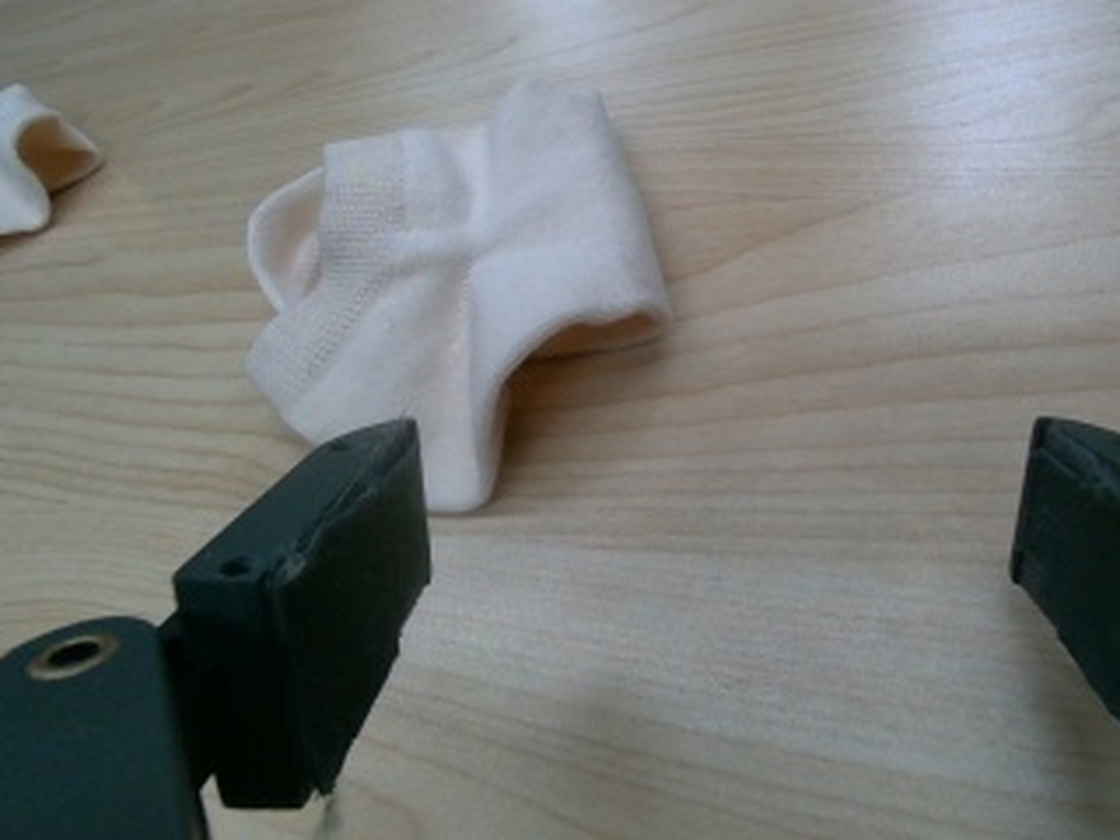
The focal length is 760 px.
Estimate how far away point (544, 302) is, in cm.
14.4
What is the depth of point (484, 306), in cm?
15.1
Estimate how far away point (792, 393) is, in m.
0.14
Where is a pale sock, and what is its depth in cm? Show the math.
Location: (453, 257)
Endpoints: (294, 428), (607, 127)
Size in the image = √((607 − 294)² + (428 − 127)²) = 434 px
Actual size ≈ 9.7 cm
Depth = focal length × actual size ÷ size in the image = 760 × 9.7 ÷ 434 = 17.0 cm
